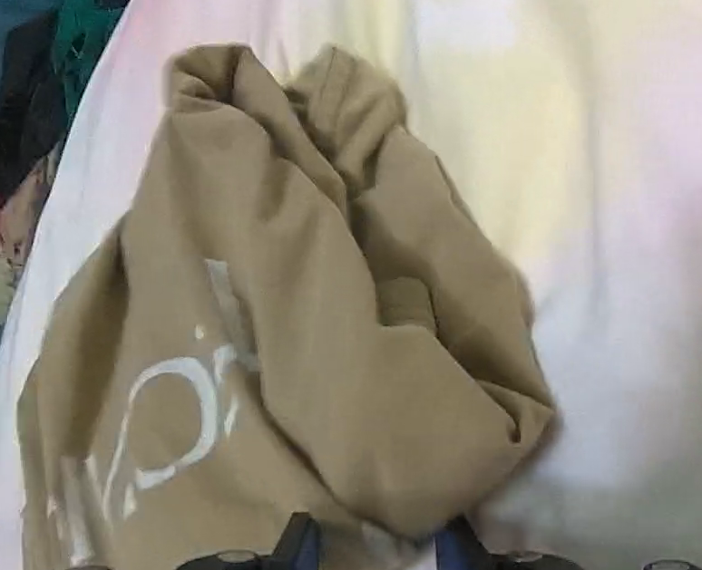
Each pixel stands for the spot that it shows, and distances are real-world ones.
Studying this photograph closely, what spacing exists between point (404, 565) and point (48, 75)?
46.56 inches

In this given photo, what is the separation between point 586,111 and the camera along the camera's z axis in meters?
0.159

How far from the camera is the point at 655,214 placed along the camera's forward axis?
136mm

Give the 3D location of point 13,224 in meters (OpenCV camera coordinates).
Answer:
(-0.611, -0.125, 1.114)

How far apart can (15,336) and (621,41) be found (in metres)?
0.495

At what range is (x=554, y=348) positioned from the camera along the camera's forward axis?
5.74 inches

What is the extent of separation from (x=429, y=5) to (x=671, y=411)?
0.165 metres

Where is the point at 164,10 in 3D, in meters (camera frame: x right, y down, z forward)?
(-0.135, -0.203, 0.450)

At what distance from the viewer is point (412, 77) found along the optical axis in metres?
0.217

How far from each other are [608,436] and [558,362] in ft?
0.071

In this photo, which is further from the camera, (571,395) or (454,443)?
(571,395)

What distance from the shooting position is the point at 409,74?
219 mm

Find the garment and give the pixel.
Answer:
(288, 316)

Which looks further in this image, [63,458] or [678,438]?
[63,458]

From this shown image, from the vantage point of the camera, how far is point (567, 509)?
0.131m

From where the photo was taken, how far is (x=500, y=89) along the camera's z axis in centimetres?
18.5

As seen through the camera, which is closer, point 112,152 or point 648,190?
point 648,190

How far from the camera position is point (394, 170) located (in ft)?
0.632
